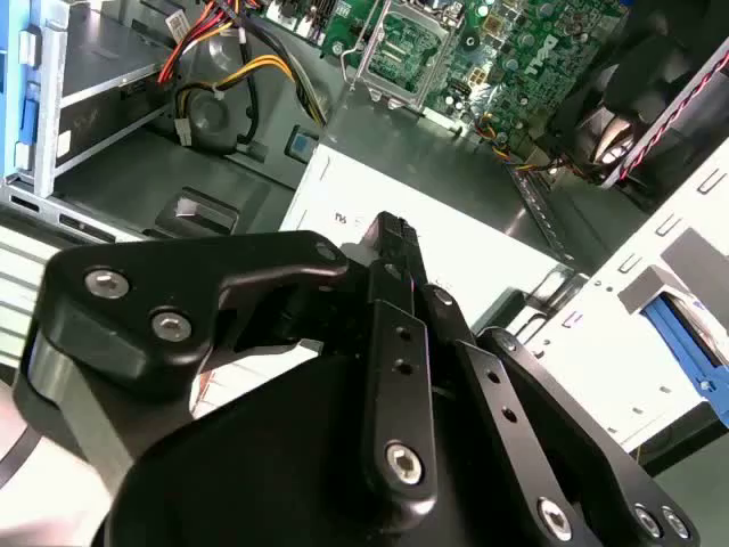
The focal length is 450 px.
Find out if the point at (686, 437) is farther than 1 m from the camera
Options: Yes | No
Yes
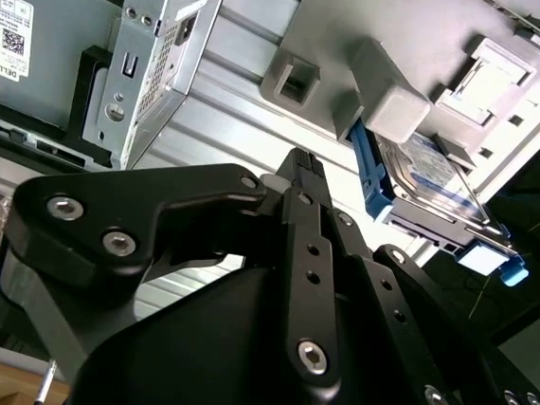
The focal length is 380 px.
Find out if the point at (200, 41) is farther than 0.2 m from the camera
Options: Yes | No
Yes
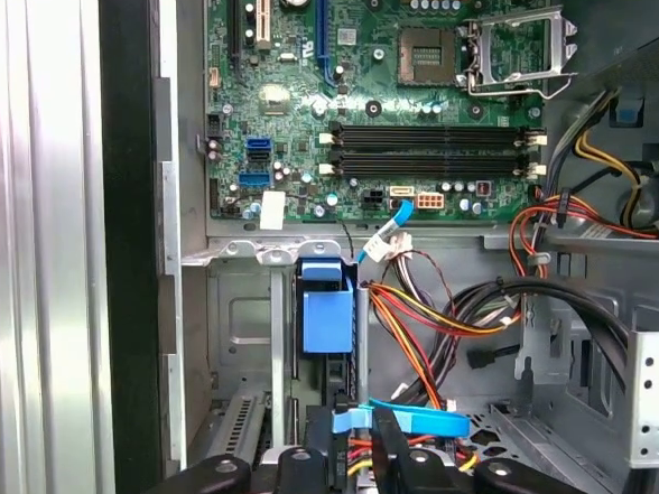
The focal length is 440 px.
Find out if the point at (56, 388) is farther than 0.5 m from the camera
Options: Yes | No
No
